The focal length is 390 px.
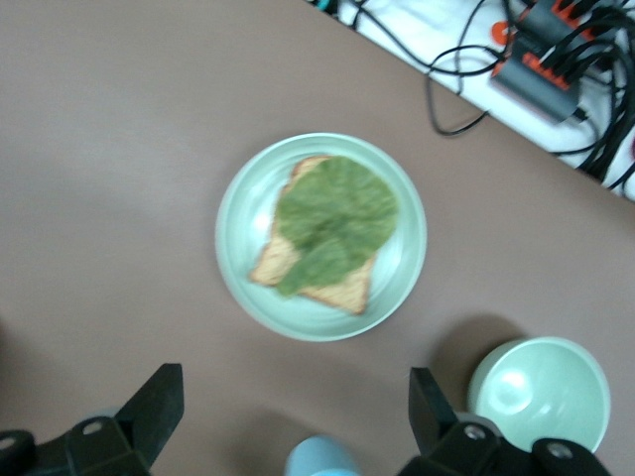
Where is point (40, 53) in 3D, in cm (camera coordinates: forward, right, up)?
(36.3, -26.7, 18.0)

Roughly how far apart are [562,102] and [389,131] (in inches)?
7.47

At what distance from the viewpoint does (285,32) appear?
390 mm

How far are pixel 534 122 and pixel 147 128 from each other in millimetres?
411

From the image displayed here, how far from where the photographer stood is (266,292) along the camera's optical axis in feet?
1.241

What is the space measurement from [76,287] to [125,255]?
0.178ft

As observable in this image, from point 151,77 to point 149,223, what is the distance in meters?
0.143

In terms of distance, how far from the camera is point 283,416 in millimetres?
390

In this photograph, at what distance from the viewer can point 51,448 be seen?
103 mm

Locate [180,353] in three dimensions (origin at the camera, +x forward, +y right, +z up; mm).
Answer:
(378, -139, -110)

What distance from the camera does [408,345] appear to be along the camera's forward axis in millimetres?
405

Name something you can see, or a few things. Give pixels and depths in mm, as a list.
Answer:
- lettuce leaf [335, 222]: 367 mm
- pale green bowl [539, 394]: 405 mm
- pale green plate [400, 269]: 392 mm
- blue cup [323, 458]: 339 mm

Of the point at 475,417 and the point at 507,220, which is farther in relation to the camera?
the point at 507,220

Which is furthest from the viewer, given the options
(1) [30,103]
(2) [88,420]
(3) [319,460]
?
(1) [30,103]

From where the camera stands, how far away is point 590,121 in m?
0.432

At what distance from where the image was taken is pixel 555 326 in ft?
1.396

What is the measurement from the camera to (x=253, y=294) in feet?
1.223

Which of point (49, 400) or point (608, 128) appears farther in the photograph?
point (608, 128)
